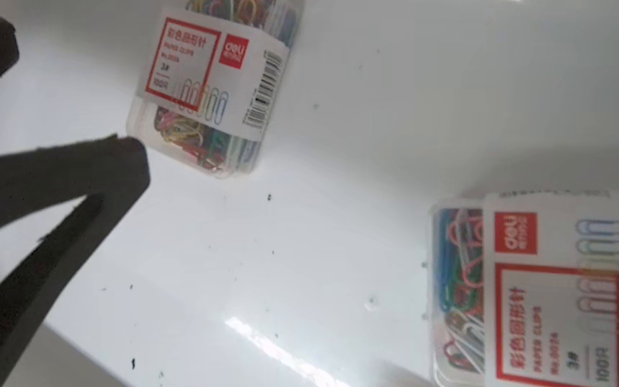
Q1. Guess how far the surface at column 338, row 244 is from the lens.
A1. 17.6 cm

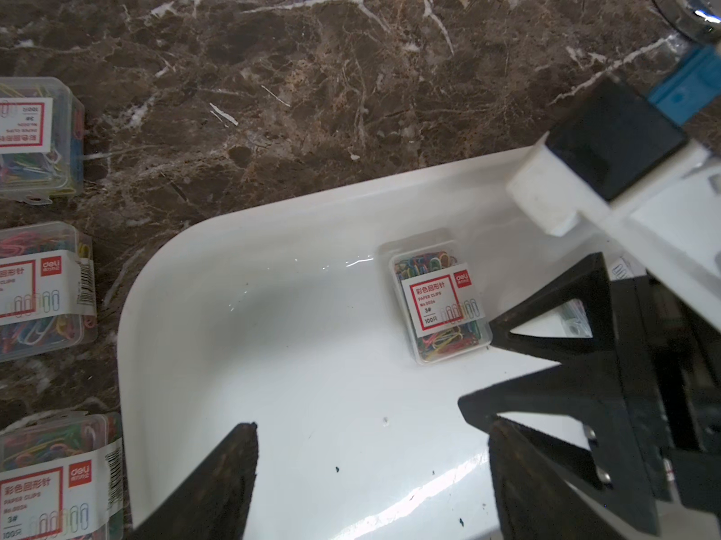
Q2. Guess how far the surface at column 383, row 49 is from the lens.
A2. 26.3 cm

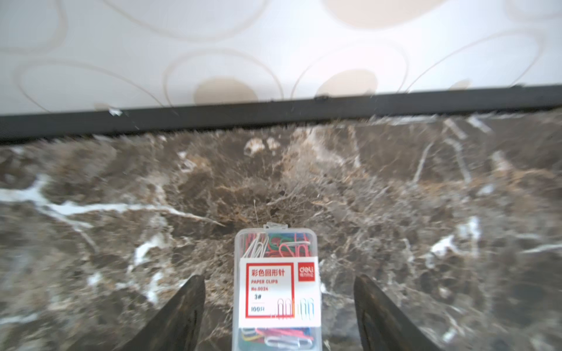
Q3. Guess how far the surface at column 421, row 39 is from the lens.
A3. 14.1 cm

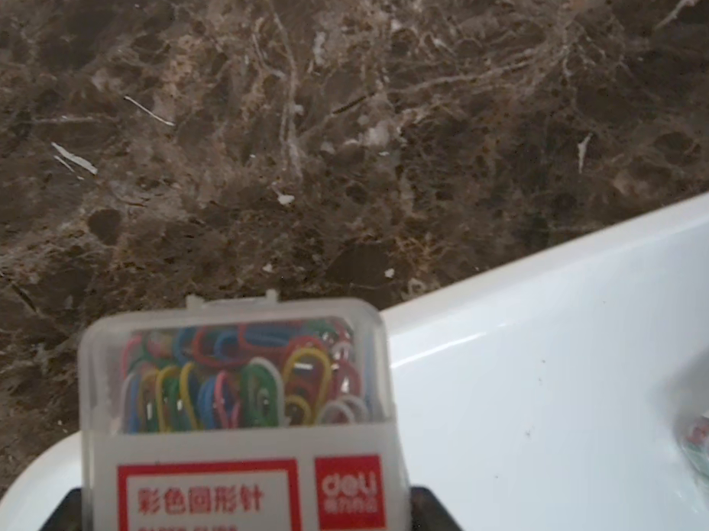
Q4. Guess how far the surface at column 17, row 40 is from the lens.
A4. 22.1 cm

